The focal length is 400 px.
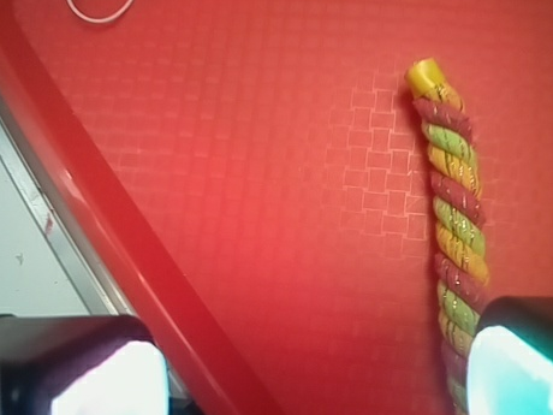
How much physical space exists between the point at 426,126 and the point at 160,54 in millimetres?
123

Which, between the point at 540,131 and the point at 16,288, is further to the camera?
the point at 16,288

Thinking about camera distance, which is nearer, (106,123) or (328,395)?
(328,395)

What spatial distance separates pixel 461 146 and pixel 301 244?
71 millimetres

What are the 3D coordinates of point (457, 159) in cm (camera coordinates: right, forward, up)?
(6.6, 14.0, 1.7)

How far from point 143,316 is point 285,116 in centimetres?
9.8

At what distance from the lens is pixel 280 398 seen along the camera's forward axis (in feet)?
0.501

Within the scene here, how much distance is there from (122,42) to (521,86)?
0.591ft

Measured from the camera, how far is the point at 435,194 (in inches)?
5.75

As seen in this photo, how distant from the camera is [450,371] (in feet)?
0.448

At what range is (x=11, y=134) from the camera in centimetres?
18.6

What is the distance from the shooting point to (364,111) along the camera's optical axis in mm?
163

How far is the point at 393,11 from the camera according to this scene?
16.7cm

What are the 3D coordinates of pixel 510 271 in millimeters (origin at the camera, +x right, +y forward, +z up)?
(89, 144, -24)

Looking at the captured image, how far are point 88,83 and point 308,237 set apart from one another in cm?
12.8

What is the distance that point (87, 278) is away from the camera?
169 mm

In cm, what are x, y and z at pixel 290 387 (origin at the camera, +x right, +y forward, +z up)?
(0.5, 15.3, -6.9)

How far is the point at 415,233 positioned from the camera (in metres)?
0.153

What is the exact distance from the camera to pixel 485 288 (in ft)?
0.441

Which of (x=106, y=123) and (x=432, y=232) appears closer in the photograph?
(x=432, y=232)

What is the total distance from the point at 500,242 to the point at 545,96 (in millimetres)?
63
